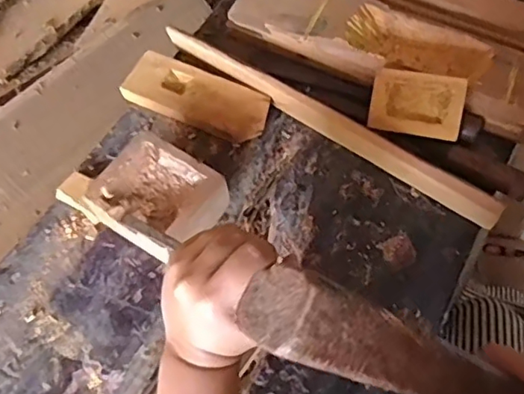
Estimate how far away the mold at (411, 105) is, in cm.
57.6
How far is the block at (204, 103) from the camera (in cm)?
60.9
